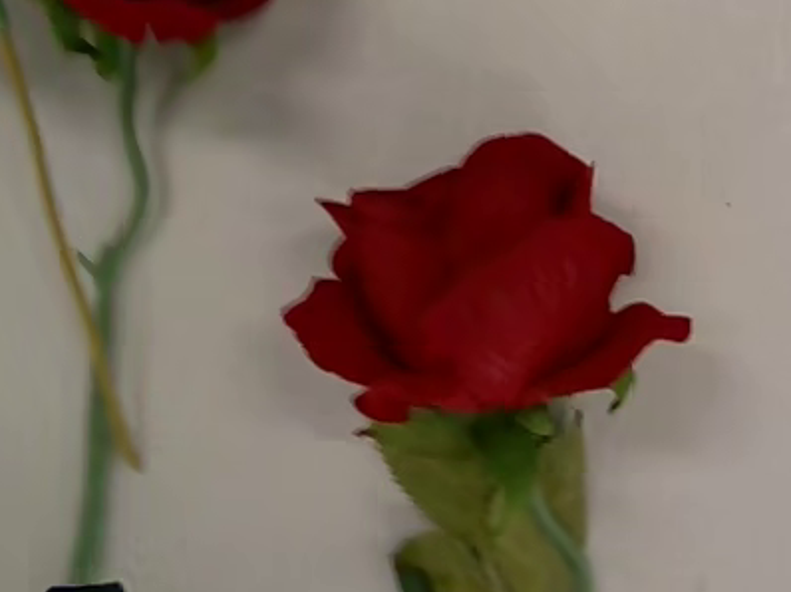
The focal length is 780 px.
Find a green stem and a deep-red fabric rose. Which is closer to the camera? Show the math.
Green stem: pixel (583, 583), depth ≈ 22.3 cm
Deep-red fabric rose: pixel (511, 273), depth ≈ 17.1 cm
Depths: 17.1 < 22.3
Closer: deep-red fabric rose
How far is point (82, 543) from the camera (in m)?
0.250
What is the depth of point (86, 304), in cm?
25.0
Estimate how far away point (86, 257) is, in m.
0.250
